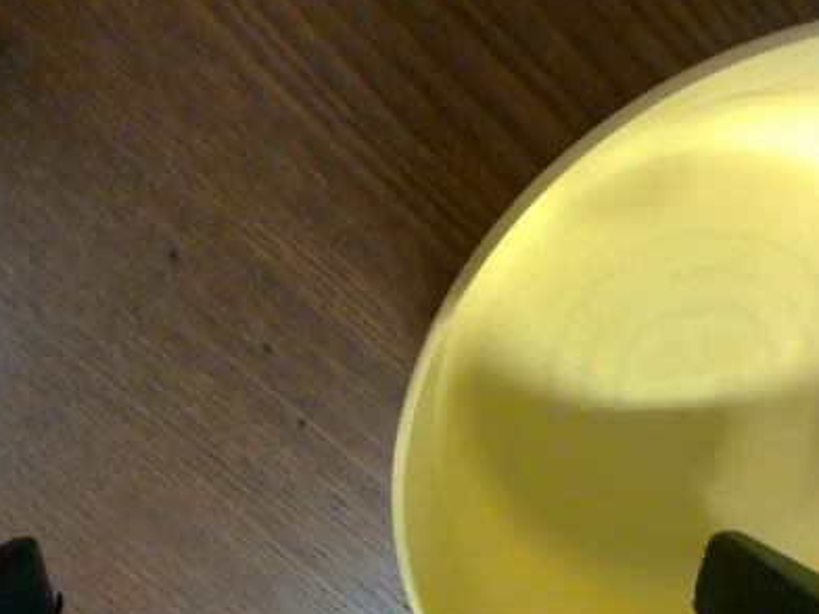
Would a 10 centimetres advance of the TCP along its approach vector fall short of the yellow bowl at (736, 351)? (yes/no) No.
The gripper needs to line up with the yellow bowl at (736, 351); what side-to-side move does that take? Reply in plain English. I need to move sideways to line up with the yellow bowl at (736, 351), and the move is 7.1 centimetres to the right.
